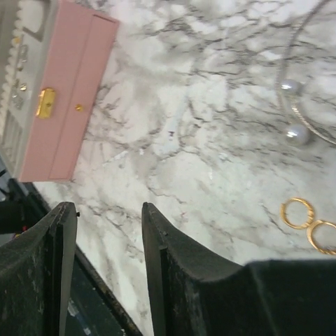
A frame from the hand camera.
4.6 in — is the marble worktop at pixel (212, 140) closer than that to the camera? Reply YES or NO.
NO
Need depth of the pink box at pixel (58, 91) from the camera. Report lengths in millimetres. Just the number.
350
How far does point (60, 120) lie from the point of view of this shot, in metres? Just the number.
0.371
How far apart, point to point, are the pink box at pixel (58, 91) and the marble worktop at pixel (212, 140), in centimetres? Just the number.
19.8
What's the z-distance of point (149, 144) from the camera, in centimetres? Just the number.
32.2
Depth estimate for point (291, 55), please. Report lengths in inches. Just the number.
9.0
